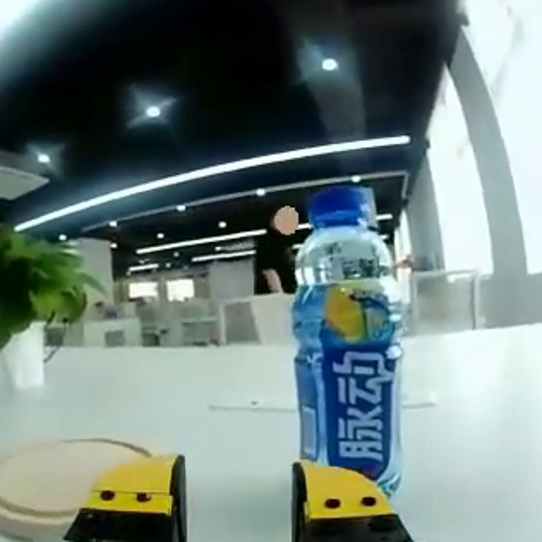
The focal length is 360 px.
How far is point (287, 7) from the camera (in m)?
2.012
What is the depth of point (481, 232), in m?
2.420
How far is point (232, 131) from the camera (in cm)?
356.4
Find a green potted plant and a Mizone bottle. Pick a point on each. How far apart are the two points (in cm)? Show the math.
Green potted plant: at (9, 295), depth ~ 53.1 cm
Mizone bottle: at (349, 347), depth ~ 19.3 cm
Offset across the image ~ 45.8 cm
Depth offset = 53.1 - 19.3 = 33.8 cm
Total distance = sqrt(offset across the image**2 + depth offset**2) = sqrt(45.8**2 + 33.8**2) = 56.9 cm
